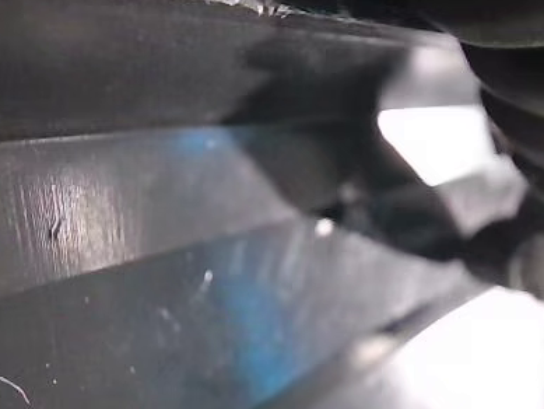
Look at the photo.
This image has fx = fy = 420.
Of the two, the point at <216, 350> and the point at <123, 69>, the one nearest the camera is the point at <123, 69>.
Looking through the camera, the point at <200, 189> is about 0.089 meters away.
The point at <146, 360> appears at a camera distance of 0.080 meters.
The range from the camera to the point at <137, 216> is 0.082 meters.
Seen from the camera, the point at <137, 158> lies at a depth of 0.081 meters.
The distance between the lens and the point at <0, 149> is 0.071 meters.
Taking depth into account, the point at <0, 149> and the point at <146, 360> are 0.043 meters apart.
